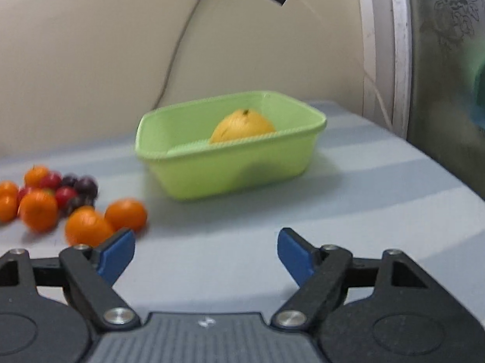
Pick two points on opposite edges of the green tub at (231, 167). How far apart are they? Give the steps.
Physical size ~ 15.6 cm
Opposite edges: (140, 160), (326, 125)
Apparent size = sqrt((326 - 140)**2 + (160 - 125)**2) = 189 px
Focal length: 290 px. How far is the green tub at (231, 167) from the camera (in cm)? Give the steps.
Distance from the camera = focal length * physical size / apparent size = 290 * 15.6 / 189 = 23.9 cm
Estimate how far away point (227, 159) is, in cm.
22.8
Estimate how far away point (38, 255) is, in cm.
21.2
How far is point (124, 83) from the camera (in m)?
0.478
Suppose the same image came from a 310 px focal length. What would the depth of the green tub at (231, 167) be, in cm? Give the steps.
Distance from the camera = focal length * physical size / apparent size = 310 * 15.6 / 189 = 25.6 cm
